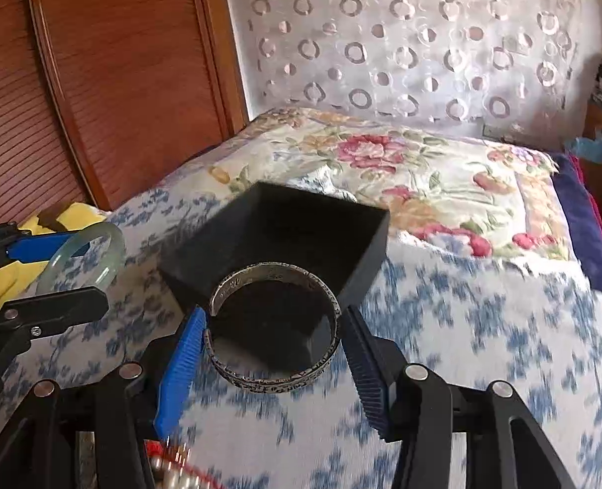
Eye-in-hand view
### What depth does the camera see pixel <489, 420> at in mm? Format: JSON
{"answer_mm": 58}

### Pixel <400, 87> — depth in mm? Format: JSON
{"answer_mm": 1701}

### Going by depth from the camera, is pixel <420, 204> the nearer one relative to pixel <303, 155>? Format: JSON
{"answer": true}

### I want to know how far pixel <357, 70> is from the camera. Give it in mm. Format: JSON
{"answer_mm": 1735}

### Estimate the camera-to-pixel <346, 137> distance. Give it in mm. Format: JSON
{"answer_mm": 1172}

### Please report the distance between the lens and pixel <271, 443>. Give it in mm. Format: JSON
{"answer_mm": 155}

